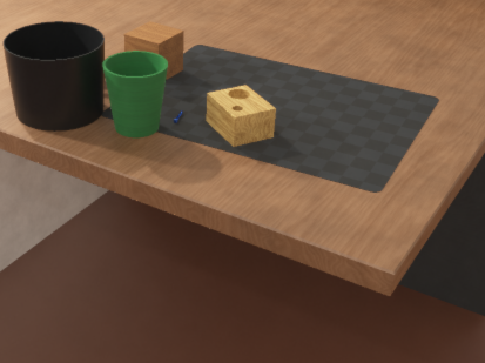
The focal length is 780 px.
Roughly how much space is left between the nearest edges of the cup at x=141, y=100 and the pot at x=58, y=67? 0.010 metres
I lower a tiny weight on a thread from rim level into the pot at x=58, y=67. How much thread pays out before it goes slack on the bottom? 0.087 metres
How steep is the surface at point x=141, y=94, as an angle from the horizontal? 82°
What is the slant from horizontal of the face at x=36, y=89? 87°
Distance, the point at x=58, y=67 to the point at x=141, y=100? 0.100 metres
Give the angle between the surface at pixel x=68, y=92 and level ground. 87°
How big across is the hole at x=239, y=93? 0.027 metres
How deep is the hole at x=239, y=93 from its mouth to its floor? 0.010 metres
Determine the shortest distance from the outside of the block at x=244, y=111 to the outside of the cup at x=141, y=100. 0.053 metres
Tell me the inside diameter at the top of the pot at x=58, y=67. 0.115 metres
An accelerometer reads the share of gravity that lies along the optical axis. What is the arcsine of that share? 32°
